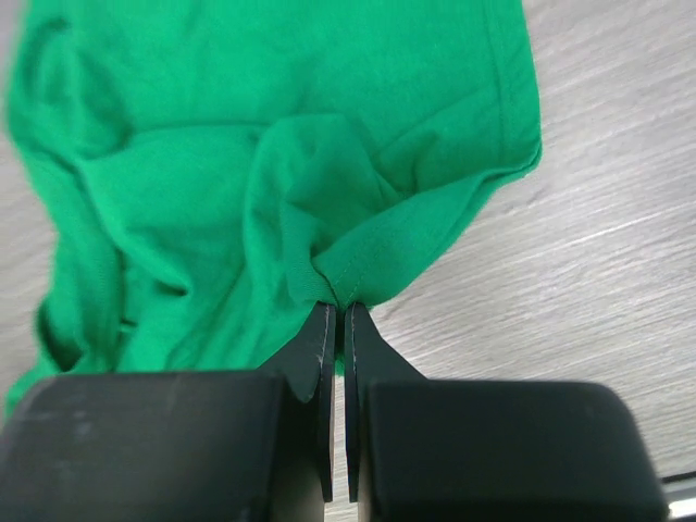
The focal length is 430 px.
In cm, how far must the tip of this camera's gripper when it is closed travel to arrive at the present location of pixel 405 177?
12.0

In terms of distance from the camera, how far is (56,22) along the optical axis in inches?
10.16

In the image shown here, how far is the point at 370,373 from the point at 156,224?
20.2 cm

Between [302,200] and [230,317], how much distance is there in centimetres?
8.6

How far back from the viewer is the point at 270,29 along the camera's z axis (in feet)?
0.817

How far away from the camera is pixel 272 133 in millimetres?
243

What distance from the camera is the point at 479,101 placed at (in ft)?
0.774

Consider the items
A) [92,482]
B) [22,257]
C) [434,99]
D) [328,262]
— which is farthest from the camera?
[22,257]

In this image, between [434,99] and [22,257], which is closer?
[434,99]

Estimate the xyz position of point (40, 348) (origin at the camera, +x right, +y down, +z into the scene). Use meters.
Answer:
(-0.206, 0.059, 0.281)

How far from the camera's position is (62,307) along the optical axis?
0.281 meters

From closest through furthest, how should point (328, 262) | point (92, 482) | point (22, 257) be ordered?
point (92, 482), point (328, 262), point (22, 257)

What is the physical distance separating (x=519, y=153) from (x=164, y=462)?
9.50 inches

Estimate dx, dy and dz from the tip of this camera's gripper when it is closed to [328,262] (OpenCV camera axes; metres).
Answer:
(-0.005, -0.017, 0.017)

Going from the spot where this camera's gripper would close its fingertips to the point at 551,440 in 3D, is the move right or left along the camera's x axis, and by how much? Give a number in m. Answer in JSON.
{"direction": "right", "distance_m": 0.018}

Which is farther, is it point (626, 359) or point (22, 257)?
point (22, 257)

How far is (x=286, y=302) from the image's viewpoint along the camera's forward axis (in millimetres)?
247

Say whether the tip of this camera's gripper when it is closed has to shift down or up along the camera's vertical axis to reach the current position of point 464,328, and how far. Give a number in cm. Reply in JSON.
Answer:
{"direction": "down", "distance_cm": 2.4}

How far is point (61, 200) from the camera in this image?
275 millimetres

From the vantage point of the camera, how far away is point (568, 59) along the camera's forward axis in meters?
0.231

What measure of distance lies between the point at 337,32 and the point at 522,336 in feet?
0.691

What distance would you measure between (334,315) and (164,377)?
3.62 inches

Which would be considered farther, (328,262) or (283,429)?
(328,262)

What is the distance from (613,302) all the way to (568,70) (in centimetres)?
13.4

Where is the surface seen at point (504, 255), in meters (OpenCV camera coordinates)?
(0.091, -0.003, 0.251)

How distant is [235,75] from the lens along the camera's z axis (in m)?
0.255

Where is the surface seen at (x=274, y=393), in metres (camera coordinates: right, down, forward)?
(-0.007, 0.012, 0.039)
